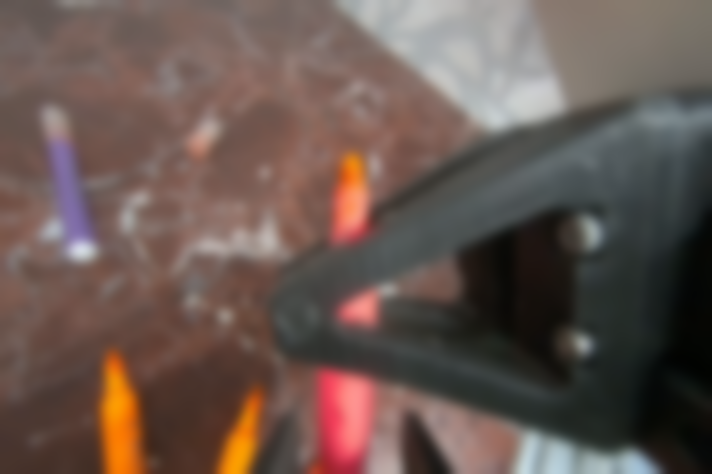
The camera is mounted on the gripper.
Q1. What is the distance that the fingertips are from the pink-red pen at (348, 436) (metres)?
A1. 0.017 metres

